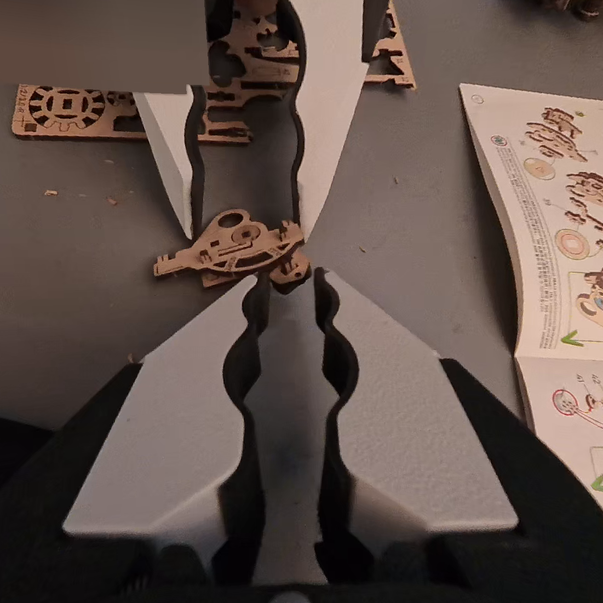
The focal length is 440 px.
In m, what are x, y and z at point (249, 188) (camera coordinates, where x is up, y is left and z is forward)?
(0.048, 0.023, 0.192)

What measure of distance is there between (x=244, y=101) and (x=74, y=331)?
0.127 m

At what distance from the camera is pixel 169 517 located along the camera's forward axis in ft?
0.209

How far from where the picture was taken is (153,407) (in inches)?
3.26

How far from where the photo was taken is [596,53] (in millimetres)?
267

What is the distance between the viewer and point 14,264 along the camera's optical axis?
16.2cm

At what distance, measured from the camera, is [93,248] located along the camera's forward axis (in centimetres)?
17.0

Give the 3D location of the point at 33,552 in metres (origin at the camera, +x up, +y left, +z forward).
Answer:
(-0.035, 0.037, 0.059)

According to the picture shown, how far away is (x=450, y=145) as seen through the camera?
22.0 cm

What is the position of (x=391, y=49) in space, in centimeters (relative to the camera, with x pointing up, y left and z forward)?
(12.9, -4.6, 23.2)

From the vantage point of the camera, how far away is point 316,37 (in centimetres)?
14.3

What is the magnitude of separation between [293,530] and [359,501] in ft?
0.275

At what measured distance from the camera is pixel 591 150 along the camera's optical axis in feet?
0.729

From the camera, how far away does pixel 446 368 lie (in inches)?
3.67

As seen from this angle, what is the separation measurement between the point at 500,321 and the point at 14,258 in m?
0.191
